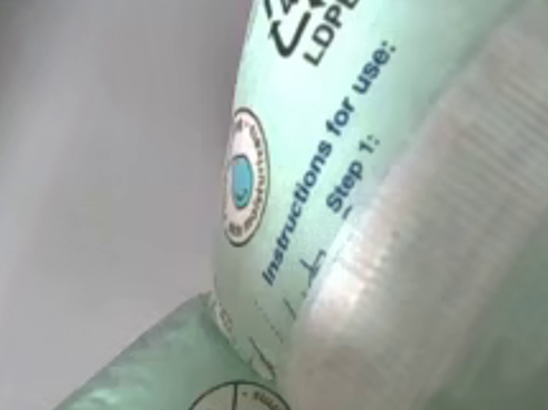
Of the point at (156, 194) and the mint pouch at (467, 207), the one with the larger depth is the point at (156, 194).
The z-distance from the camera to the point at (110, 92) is 18.9 centimeters.
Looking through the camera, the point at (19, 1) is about 19.3 centimeters away.
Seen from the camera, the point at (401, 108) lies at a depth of 8.1 centimeters.
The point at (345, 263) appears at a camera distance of 8.5 centimeters.
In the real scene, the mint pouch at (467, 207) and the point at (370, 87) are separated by 1.6 centimeters, point to point.
